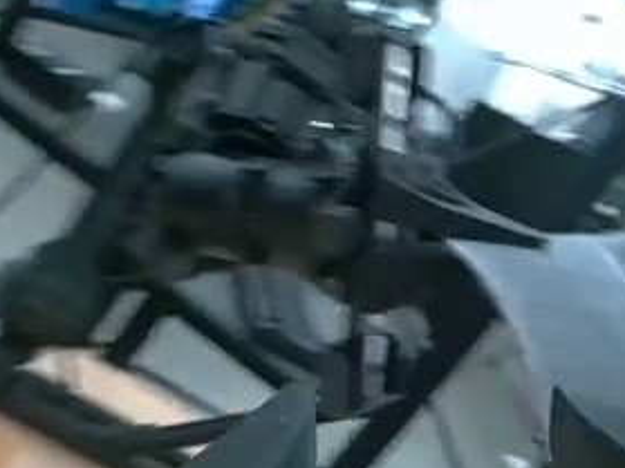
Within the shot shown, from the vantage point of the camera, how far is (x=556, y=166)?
2.207ft

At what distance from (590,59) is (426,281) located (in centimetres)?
504.8

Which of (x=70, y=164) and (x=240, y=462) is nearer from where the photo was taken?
(x=240, y=462)

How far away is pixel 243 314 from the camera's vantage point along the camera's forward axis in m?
1.14

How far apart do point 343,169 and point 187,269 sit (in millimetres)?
120

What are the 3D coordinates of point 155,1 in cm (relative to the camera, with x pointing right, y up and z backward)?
(-27.1, 40.5, -131.1)

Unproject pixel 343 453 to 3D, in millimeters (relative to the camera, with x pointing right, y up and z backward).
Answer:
(35, -240, -780)

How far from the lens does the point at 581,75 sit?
16.094ft

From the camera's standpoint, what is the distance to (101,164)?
110.9cm

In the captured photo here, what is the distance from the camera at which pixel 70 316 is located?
0.71 metres

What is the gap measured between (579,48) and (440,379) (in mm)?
4686

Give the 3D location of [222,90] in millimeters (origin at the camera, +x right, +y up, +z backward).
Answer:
(-48, 78, -409)

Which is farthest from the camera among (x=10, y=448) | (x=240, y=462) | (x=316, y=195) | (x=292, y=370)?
(x=292, y=370)

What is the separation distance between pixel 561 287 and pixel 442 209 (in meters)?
0.06

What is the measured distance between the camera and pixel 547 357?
25.6cm

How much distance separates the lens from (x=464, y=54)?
505.9 cm

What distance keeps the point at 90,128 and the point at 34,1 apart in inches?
7.57

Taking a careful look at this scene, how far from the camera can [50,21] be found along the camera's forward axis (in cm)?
110.6

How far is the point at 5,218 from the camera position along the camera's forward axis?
2.96m

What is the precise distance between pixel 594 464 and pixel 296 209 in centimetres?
26.9

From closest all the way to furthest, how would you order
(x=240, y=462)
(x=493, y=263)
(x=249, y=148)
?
1. (x=240, y=462)
2. (x=493, y=263)
3. (x=249, y=148)

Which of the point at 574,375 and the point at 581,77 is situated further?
the point at 581,77

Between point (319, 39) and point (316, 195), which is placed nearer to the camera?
point (316, 195)
